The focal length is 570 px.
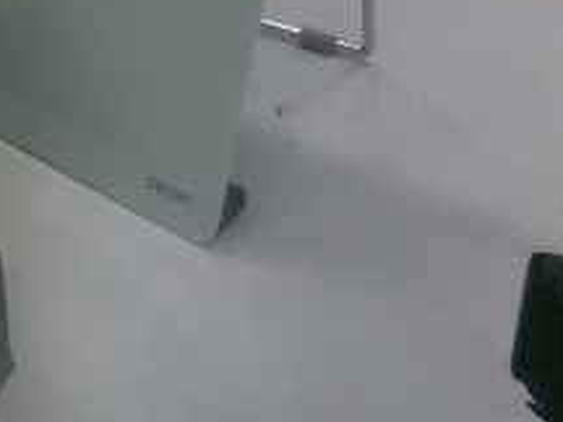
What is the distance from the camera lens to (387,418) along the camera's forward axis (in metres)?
0.148

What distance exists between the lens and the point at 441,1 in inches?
13.57

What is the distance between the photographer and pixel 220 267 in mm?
185

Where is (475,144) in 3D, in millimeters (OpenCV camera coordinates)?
(77, -26, 241)

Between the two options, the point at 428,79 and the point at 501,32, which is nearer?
the point at 428,79

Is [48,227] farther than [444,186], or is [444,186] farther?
[444,186]

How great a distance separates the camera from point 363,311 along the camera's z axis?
174mm

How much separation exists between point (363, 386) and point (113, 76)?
12.9 cm

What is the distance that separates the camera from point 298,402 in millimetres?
150

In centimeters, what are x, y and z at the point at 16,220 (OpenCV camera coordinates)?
(-9.8, 0.3, 19.8)

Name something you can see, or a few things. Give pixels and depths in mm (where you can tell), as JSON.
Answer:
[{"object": "board", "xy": [87, 42], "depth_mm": 195}, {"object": "wire prop", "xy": [366, 3]}, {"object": "worktop", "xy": [387, 316], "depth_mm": 173}]

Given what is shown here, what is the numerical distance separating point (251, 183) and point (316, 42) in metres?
0.112

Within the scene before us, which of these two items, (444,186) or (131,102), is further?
(444,186)

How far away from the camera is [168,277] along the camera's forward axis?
181mm

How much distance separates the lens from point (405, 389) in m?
0.155

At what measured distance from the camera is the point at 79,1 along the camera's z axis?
7.54 inches

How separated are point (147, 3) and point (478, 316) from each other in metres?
0.139

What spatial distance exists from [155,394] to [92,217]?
0.078 m
